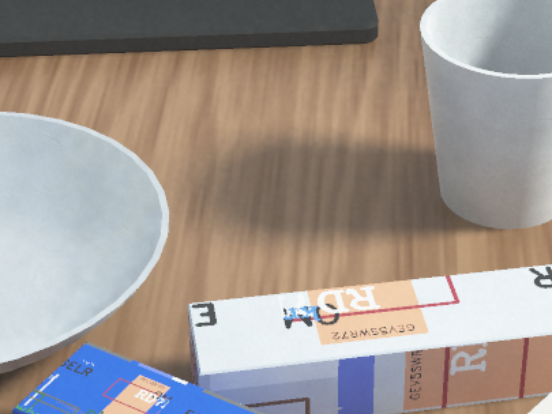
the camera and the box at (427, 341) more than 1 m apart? No.
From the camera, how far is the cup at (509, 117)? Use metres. About 0.682 m.
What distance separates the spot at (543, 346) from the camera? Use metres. About 0.619 m.
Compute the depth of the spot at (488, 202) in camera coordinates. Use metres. About 0.719 m.
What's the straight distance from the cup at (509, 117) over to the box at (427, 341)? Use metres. About 0.121 m.
